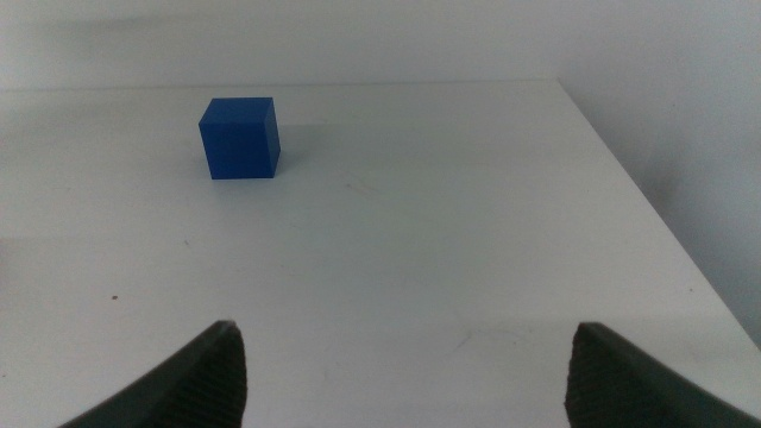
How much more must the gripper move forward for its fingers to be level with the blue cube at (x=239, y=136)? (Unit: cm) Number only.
32.5
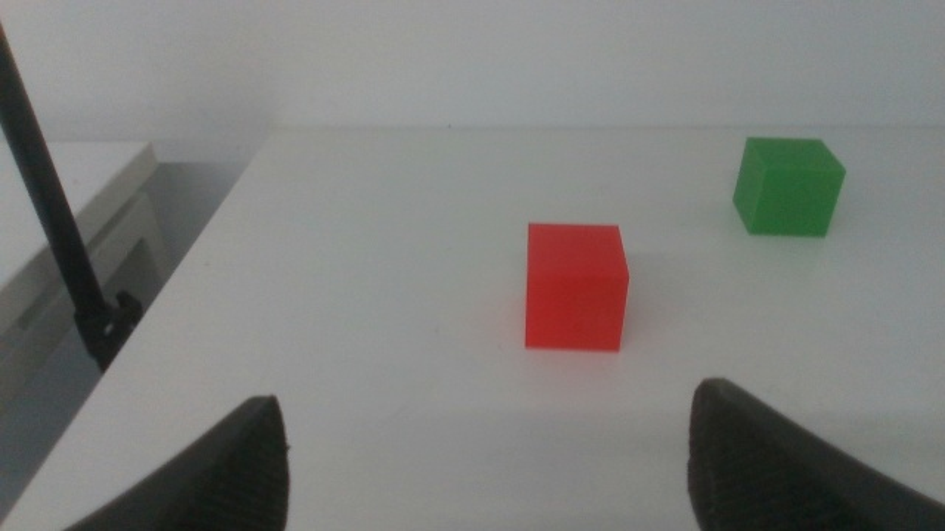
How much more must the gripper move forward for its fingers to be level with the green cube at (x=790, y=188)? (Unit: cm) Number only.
33.8
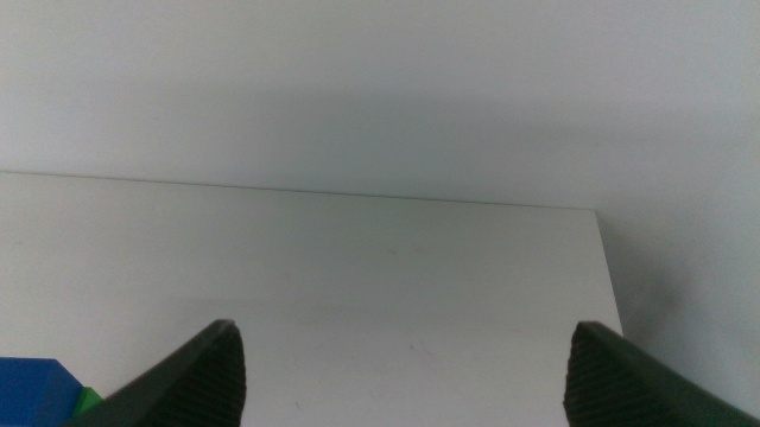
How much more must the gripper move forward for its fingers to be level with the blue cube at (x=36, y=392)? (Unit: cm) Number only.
22.0
